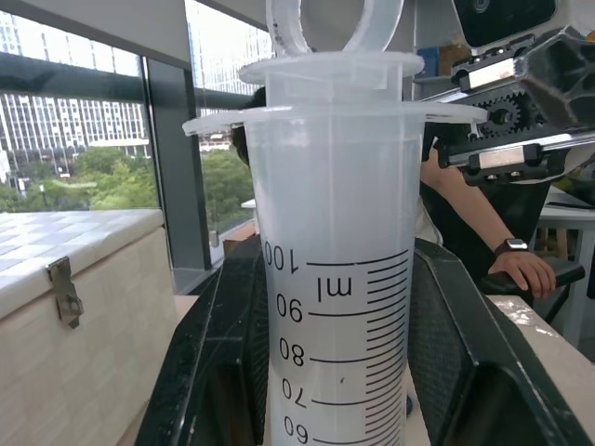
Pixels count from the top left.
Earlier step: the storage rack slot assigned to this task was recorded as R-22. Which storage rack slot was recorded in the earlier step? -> The recorded storage rack slot was R-22.
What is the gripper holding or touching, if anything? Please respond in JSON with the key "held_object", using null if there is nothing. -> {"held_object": "large translucent plastic syringe"}
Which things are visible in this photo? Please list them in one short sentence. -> The photo shows a large translucent syringe, black gripper fingers, a white box with a metal latch, a person's arm with a wristwatch, a robotic mechanism, and windows overlooking trees and buildings.
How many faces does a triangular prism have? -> A triangular prism has five faces.
Pixel (315, 338) is how far from the camera? No need to be exact. Tell me briefly. -> Along the camera's viewing axis, pixel (315, 338) is 75 mm out.
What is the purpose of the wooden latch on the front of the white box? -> The latch on the white box appears to be made of metal rather than wood, and it seems intended to fasten the lid.
how far away is the syringe near (338, 278) from the camera in this shot
No need to be exact. Answer in a sentence. -> The distance from the camera to the syringe near (338, 278) comes out to 70 mm.
